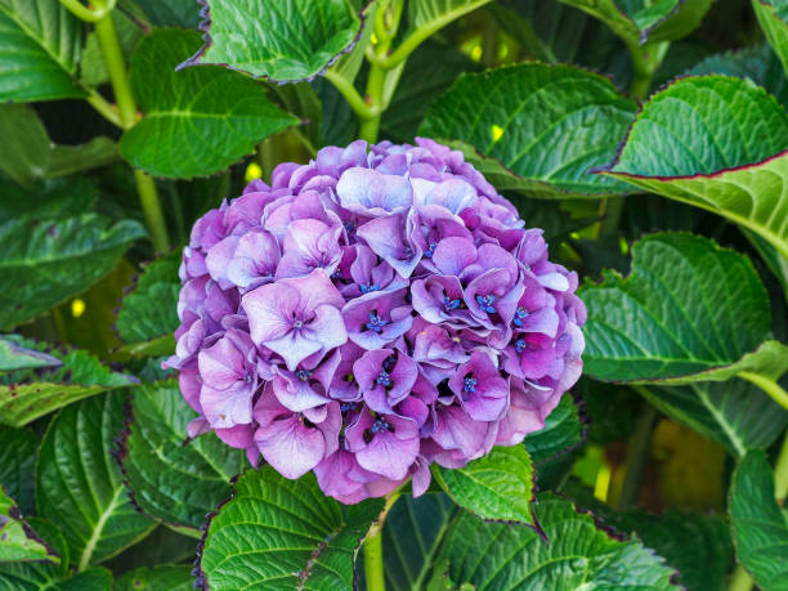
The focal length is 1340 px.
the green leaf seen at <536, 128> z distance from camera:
0.597 m
